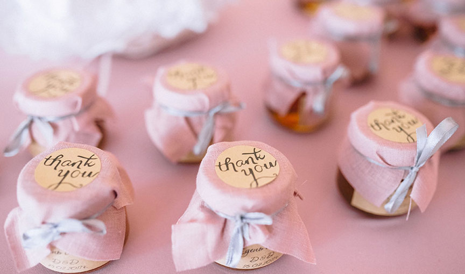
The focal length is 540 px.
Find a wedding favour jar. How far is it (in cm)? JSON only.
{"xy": [241, 210], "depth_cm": 22.8}
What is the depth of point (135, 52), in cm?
38.6
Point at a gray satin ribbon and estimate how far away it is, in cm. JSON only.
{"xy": [420, 158], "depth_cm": 25.4}
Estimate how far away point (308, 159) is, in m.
0.32
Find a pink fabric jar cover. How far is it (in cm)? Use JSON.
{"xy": [386, 156], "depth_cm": 25.7}
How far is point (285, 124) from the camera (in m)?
0.34
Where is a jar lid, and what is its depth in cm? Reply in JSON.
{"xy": [245, 178], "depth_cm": 23.6}
